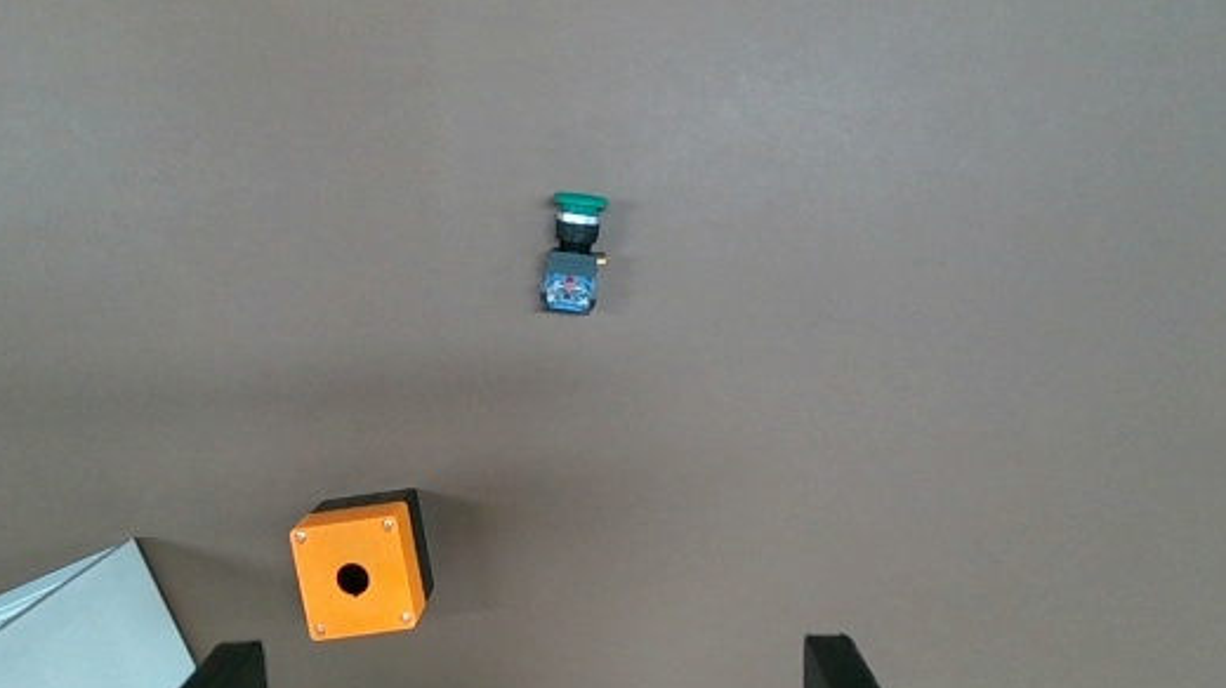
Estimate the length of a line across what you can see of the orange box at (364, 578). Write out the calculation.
Real span ≈ 9.0 cm
Endpoints: (350, 499), (374, 633)
Span in pixels = sqrt((374 - 350)^2 + (633 - 499)^2) = 136 px
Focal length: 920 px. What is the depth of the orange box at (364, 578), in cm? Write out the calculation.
Depth = focal length * real span / span in pixels = 920 * 9.0 / 136 = 60.9 cm
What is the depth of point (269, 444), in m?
0.65
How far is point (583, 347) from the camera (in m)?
0.64
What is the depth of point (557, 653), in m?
0.66
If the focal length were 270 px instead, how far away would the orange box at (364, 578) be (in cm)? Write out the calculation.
Depth = focal length * real span / span in pixels = 270 * 9.0 / 136 = 17.9 cm
